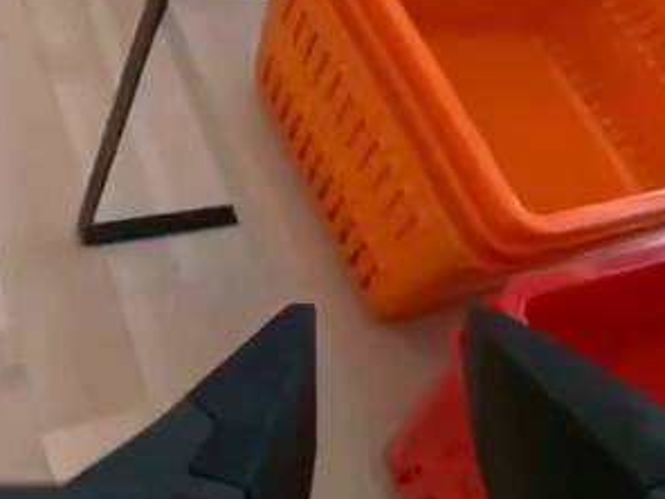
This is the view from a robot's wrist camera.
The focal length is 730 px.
Q1. Taking pixel (230, 484) as the closer one, how much farther is pixel (1, 73)? No need to be exact.
A1. 32 centimeters.

Q2. Taking pixel (439, 118) as the closer one, how much farther is pixel (43, 385)? No need to be exact.
A2. 15 centimeters.

Q3. Taking pixel (365, 100) as the closer one, how much farther is pixel (183, 104)? No need to be exact.
A3. 25 centimeters.

Q4. What distance is there between pixel (365, 100) and pixel (439, 118)? No need to be exact.
A4. 3 centimeters.

Q5. What distance separates pixel (414, 133) from the camera? No need to be exact.
A5. 16 centimeters.

Q6. Distance, pixel (43, 385) to pixel (414, 133)? No need to be exact.
A6. 21 centimeters.

